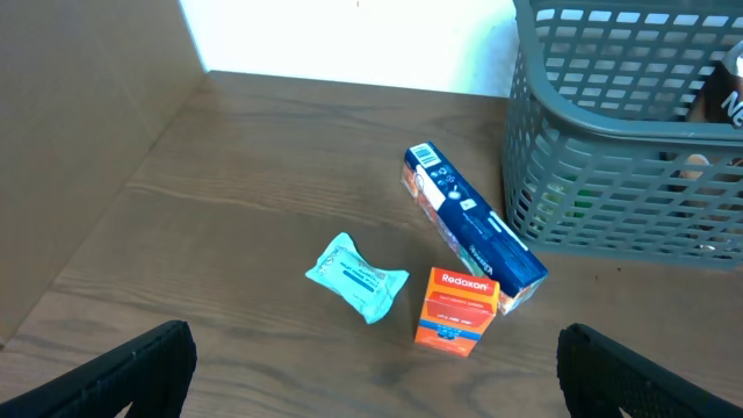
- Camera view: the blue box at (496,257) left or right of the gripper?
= right
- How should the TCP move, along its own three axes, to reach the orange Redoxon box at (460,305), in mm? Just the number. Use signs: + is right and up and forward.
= 84, -173, 216
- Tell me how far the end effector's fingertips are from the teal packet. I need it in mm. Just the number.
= 397
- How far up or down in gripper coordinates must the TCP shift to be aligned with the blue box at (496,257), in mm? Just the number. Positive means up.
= -189
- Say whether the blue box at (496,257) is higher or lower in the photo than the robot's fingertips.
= higher
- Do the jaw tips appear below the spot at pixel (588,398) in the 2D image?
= no
